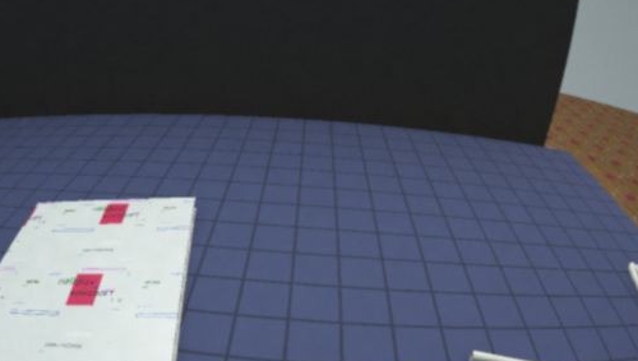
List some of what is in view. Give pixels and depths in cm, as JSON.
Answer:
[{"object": "book", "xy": [77, 314], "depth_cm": 19.9}]

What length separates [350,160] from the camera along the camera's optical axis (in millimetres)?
414

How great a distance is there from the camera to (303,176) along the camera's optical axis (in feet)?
1.236

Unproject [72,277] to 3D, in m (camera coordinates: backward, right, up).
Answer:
(-0.223, -0.152, -0.058)

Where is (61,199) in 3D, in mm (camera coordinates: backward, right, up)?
(-315, -220, -12)

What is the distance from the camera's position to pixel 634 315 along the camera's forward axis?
0.812 feet

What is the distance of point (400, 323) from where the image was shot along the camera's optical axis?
0.234 m

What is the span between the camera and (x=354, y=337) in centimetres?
22.2

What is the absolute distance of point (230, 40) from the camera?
1.731ft

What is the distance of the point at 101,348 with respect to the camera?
0.182 metres

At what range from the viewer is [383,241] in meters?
0.302
